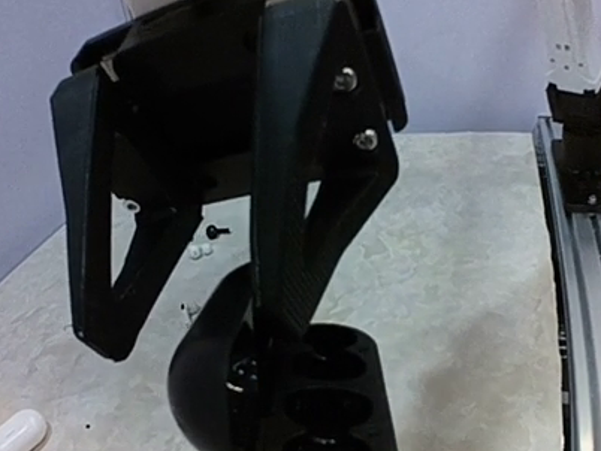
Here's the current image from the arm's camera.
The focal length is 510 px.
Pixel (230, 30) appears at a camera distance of 0.13 m.
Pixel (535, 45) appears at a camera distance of 0.72 m.
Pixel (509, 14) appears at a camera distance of 0.71 m.
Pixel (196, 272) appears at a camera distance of 0.58 m.
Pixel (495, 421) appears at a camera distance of 0.33 m.
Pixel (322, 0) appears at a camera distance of 0.11 m.
